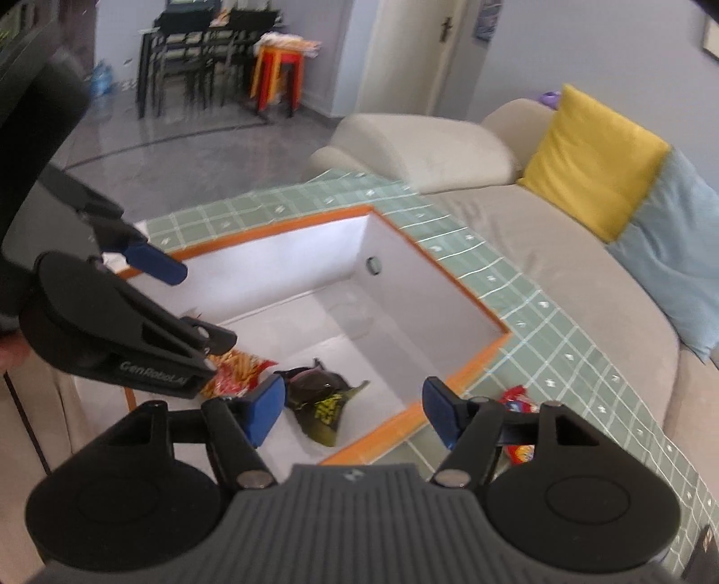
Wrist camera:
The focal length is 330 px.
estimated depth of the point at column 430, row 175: 75.9 centimetres
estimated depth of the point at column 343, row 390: 29.4 centimetres
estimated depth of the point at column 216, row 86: 246.7 centimetres
